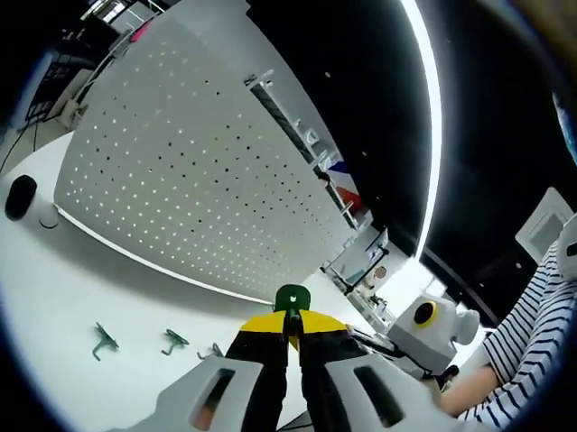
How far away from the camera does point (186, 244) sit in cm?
33.4

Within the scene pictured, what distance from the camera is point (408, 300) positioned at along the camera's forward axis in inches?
157.44

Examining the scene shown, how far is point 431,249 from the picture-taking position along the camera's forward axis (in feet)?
12.229

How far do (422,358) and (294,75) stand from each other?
3.331 metres

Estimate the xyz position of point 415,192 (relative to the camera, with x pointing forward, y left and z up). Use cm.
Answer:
(294.0, -233.8, 45.2)

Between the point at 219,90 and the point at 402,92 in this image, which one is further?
the point at 402,92

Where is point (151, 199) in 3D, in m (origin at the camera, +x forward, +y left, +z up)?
(0.256, 0.226, 0.029)

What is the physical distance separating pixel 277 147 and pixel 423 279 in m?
5.644

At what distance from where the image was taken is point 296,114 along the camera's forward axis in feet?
9.350

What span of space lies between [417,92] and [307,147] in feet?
5.693

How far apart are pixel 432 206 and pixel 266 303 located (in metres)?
2.769

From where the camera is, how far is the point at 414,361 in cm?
10.2

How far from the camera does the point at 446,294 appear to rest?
3542mm

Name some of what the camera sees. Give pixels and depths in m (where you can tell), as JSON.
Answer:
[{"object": "green hook", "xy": [291, 299], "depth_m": 0.124}, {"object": "striped sleeve", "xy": [512, 342]}, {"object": "white pegboard", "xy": [181, 171], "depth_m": 0.263}, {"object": "white table", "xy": [54, 297]}]

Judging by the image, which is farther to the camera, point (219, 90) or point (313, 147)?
point (313, 147)

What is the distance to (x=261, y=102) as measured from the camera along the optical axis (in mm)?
2370

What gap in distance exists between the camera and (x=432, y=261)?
13.443 feet

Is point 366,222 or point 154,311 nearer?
point 154,311
